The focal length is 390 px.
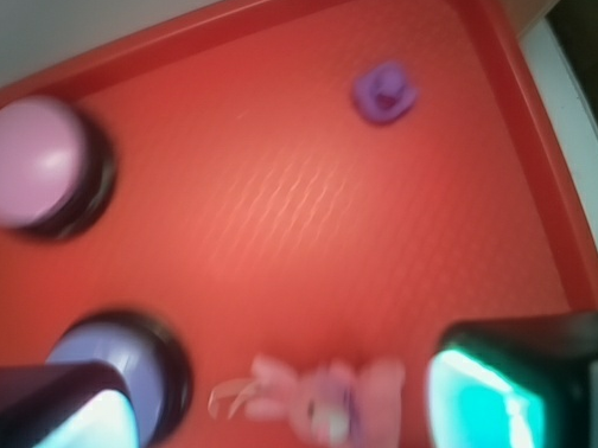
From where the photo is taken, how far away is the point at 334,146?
0.241 metres

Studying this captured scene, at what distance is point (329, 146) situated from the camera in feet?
0.791

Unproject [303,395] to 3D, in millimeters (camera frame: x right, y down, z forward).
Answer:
(3, 92, 206)

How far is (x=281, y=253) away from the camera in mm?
232

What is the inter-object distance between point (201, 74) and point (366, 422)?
0.227 meters

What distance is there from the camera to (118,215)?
0.238 metres

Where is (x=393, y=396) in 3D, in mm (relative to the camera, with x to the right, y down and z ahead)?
(50, 90, 201)

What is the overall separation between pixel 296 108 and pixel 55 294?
0.190 meters

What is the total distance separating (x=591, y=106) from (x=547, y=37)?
0.174ft

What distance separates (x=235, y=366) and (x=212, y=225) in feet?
0.278

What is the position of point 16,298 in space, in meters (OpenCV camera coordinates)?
(-0.181, 0.047, 0.233)

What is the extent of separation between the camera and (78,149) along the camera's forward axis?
220mm

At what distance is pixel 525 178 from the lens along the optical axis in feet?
0.769

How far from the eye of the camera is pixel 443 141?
24.0 cm

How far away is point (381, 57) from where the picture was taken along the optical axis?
0.248m

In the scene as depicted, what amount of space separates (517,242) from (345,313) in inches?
4.30

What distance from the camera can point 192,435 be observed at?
218 mm

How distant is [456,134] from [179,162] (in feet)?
0.557
